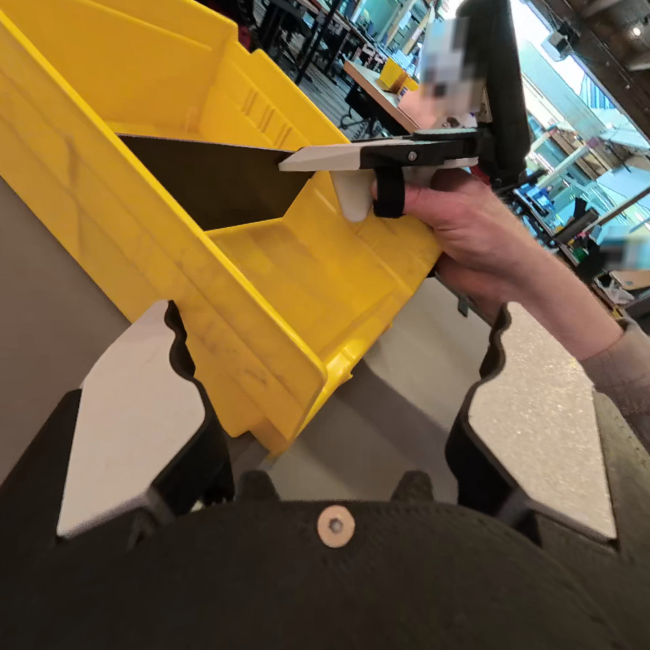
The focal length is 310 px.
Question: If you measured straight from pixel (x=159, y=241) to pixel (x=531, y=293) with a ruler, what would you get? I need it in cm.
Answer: 26.7 cm

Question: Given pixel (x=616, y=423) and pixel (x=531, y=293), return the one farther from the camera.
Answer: pixel (x=531, y=293)

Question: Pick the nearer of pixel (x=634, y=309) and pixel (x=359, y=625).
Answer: pixel (x=359, y=625)

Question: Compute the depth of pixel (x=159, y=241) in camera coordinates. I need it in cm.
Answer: 12.4 cm

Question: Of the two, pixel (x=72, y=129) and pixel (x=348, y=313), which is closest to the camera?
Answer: pixel (x=72, y=129)

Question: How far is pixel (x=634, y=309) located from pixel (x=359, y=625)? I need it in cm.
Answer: 221.2 cm

